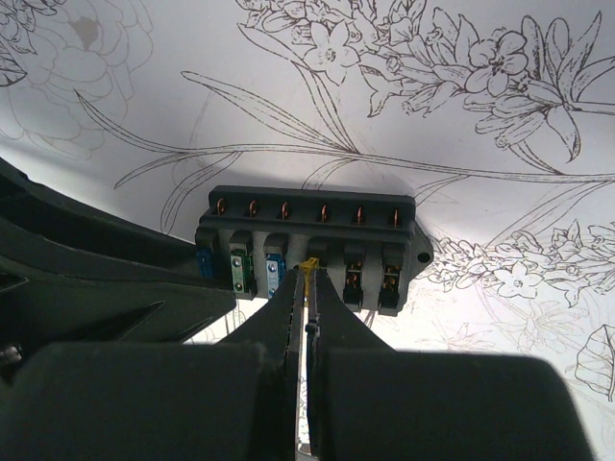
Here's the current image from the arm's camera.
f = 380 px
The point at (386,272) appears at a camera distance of 0.155 metres.
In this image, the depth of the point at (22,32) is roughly 0.167 metres.
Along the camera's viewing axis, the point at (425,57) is 0.141 metres out.
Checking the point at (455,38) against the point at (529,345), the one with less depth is the point at (455,38).
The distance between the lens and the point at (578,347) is 0.184 metres.
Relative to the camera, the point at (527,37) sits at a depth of 0.132 metres.
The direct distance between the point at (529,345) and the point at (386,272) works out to 0.095 metres.
